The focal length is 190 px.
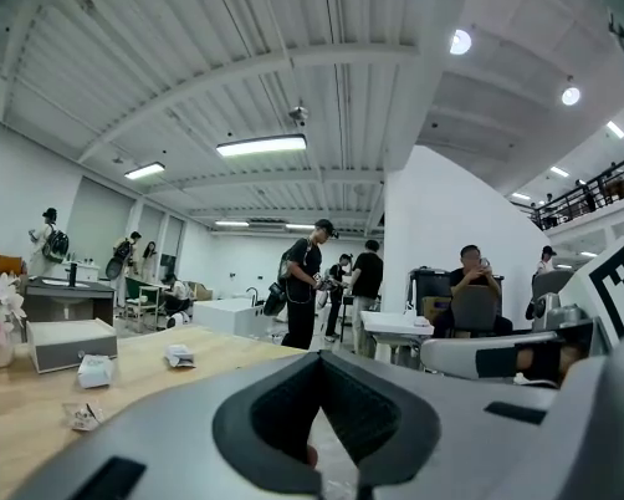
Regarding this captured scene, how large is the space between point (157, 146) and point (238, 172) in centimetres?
147.6

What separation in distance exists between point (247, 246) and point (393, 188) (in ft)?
13.07

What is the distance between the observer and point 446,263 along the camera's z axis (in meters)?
2.50

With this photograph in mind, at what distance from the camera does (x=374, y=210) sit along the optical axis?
155.34 inches

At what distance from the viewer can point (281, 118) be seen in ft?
6.55

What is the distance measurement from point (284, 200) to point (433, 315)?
12.321ft

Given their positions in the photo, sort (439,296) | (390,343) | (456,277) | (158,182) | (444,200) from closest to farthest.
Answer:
(390,343)
(456,277)
(439,296)
(444,200)
(158,182)

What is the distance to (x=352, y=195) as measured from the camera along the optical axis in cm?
379.2

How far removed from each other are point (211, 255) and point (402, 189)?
15.961 ft

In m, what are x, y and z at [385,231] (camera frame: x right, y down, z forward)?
(0.949, -0.238, 2.318)

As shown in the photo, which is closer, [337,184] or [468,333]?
[468,333]

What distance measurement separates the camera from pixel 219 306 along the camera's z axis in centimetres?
239.1

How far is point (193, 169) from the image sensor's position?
3.16 meters

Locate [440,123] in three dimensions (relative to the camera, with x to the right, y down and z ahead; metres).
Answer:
(3.744, -3.784, 4.326)

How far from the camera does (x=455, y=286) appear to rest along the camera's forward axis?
4.833 feet

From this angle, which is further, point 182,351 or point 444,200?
point 444,200

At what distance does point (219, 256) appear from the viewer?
16.141 feet

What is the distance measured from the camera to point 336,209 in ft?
14.90

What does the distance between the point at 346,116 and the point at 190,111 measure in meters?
1.87

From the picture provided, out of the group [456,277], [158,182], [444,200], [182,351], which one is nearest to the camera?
[182,351]

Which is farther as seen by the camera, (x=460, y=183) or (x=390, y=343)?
(x=460, y=183)

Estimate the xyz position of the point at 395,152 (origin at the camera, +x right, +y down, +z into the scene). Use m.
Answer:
(1.016, -1.207, 2.058)

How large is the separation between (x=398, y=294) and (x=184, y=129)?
139.76 inches
